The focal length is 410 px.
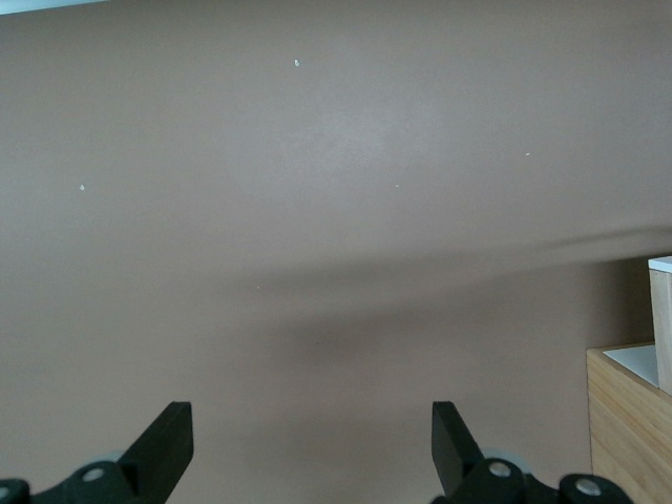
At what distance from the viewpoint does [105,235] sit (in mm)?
531

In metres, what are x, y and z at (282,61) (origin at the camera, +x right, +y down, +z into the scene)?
(-0.068, -0.236, 0.490)

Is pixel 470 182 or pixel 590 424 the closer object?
pixel 470 182

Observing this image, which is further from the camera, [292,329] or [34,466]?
[34,466]

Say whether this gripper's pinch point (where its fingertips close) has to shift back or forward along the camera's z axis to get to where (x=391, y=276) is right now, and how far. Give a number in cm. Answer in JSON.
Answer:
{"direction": "forward", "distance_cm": 36.3}

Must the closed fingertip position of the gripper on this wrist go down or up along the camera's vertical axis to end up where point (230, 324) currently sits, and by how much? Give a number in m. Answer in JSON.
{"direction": "down", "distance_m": 0.029}

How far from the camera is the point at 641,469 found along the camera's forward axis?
458 millimetres

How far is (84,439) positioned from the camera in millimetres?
579

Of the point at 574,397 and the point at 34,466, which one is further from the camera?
the point at 34,466

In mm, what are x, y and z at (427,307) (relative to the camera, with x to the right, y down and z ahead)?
(116, 66, 532)

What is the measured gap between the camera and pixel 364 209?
20.28 inches

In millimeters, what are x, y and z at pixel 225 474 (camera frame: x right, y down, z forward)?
(-164, 313, 581)

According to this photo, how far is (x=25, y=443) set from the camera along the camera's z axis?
583 millimetres

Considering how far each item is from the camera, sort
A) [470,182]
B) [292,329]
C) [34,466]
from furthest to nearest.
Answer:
[34,466] → [292,329] → [470,182]

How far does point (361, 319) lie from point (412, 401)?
0.135 m

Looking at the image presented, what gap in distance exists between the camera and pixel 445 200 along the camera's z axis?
1.672 ft

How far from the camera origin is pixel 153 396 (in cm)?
56.5

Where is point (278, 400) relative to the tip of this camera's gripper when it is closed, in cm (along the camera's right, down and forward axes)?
(-7.3, 13.6, 39.6)

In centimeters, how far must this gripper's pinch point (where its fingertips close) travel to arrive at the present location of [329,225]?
37.0

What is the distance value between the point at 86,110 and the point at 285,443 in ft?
1.678

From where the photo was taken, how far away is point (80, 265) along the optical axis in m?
0.539

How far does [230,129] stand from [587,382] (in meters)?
0.573

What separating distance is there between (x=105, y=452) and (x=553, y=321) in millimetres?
650

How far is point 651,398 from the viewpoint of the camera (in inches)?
16.72

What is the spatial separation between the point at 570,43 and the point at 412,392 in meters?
0.475

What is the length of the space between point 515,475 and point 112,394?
606 millimetres

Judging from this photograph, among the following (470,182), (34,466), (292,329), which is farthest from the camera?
(34,466)
